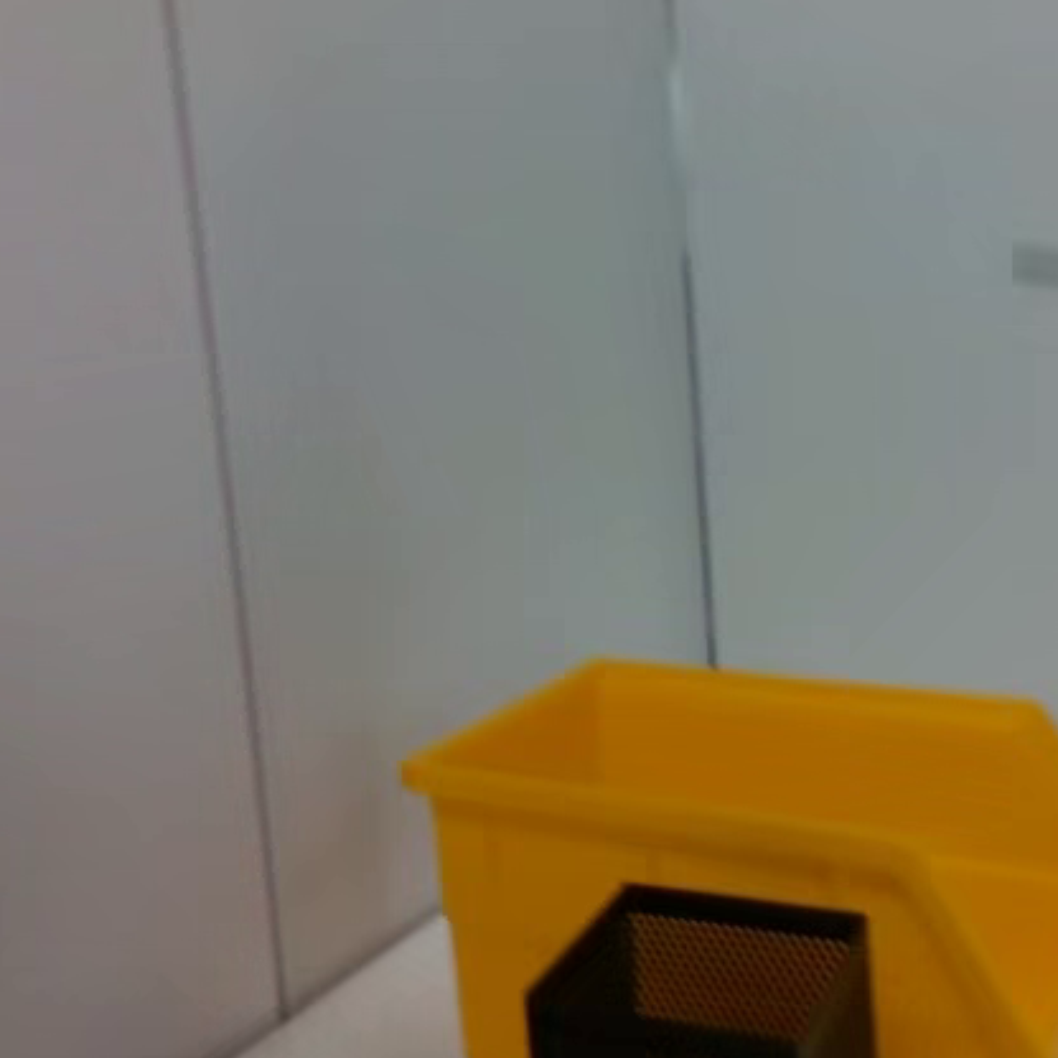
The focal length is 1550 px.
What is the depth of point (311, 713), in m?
0.63
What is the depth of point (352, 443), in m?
0.65
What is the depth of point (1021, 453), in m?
0.83
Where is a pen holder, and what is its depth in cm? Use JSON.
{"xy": [700, 998], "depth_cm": 44.0}
